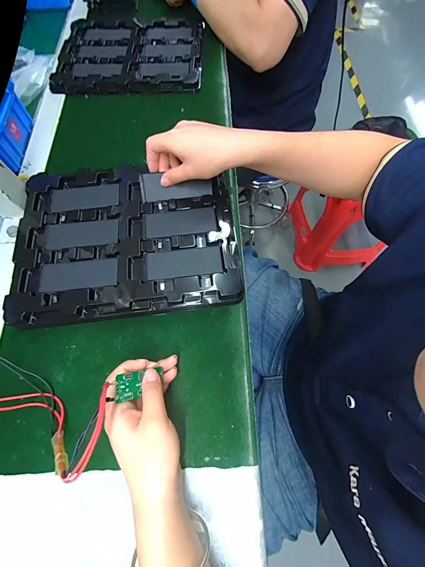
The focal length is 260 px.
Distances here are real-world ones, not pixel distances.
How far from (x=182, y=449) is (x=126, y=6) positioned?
84.9 centimetres

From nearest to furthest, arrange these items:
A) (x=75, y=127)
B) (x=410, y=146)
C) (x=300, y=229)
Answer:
(x=410, y=146), (x=75, y=127), (x=300, y=229)

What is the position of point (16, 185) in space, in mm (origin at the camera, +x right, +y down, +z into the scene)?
(-265, -133, 346)

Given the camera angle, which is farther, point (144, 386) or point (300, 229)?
point (300, 229)

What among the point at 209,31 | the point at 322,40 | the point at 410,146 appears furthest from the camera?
the point at 322,40

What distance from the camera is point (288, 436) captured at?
0.447 m

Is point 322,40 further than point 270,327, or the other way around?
point 322,40

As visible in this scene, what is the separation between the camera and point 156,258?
317 mm

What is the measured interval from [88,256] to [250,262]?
351mm

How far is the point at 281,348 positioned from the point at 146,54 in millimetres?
631

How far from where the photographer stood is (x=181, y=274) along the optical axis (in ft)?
1.012

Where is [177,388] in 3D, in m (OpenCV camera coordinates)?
(-0.039, 0.118, 0.287)

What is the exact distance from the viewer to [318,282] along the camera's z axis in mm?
1111

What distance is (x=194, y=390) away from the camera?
286mm

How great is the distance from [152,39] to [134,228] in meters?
0.453

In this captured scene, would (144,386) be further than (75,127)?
No

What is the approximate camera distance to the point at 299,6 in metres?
0.433

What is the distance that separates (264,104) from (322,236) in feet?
1.709

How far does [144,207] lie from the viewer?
34.5 centimetres

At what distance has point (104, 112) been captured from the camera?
1.506ft

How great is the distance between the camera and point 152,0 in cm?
59.2

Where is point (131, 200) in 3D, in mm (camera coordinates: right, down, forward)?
(-111, -112, 347)

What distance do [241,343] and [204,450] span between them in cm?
11.7
